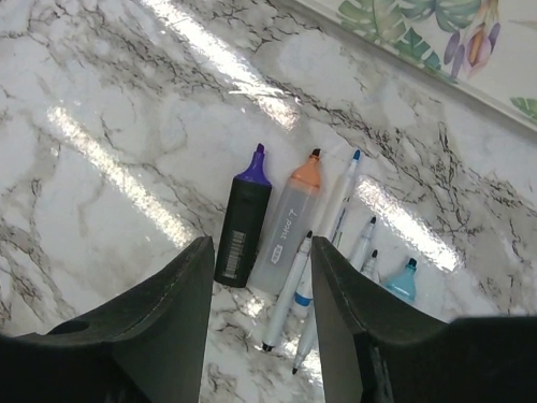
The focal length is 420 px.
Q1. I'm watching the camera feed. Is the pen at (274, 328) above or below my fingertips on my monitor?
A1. below

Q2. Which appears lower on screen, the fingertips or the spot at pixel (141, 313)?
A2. the spot at pixel (141, 313)

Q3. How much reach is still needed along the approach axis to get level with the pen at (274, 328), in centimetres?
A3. 3.4 centimetres

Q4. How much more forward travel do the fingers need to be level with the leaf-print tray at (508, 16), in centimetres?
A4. 18.6 centimetres

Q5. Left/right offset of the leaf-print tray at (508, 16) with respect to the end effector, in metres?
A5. right by 0.161 metres

